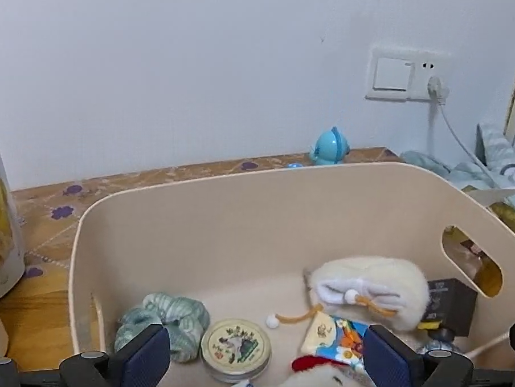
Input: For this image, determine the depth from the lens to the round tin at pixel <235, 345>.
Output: The range from the camera to the round tin at pixel <235, 345> is 30.8 cm.
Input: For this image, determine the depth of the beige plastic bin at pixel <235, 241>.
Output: The range from the camera to the beige plastic bin at pixel <235, 241> is 35.3 cm.
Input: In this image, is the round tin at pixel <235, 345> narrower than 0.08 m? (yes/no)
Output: yes
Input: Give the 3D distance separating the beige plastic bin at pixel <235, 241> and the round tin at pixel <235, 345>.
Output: The distance from the beige plastic bin at pixel <235, 241> to the round tin at pixel <235, 345> is 8.8 cm.
